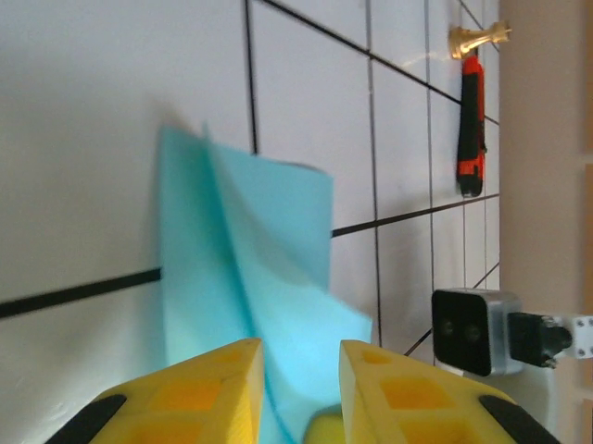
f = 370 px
(1) Which way should the end effector shift to line up with the blue paper near 246,219, left or right?
Solution: left
(2) How much farther forward along the gripper's pointing direction is the blue paper near 246,219 than the fingertips (cm)? Roughly is fine. Just the number.
Solution: 6
